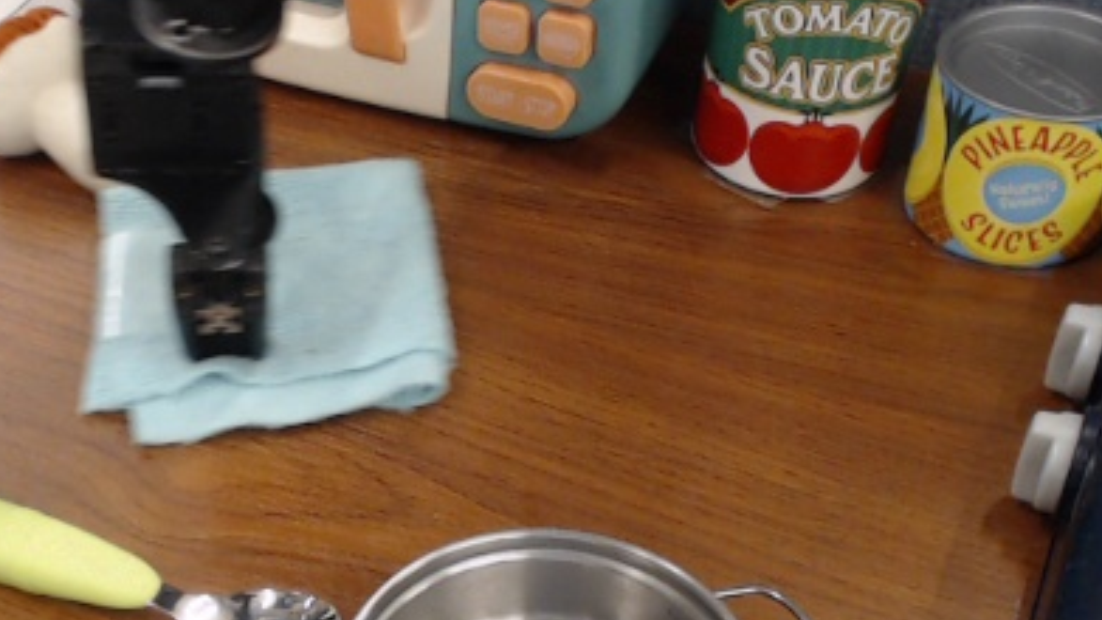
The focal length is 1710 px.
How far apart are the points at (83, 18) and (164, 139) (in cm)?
4.0
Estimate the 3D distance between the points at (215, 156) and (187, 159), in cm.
0.8
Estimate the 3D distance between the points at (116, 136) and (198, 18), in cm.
4.3
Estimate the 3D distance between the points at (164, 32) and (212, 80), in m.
0.019
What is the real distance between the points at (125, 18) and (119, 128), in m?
0.031
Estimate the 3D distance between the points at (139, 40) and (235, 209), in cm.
5.2
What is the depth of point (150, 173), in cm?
47.8
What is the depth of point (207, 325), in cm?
48.0
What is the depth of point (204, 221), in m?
0.468
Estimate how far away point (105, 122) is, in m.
0.466
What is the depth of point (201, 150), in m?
0.476
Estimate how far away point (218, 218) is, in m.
0.469
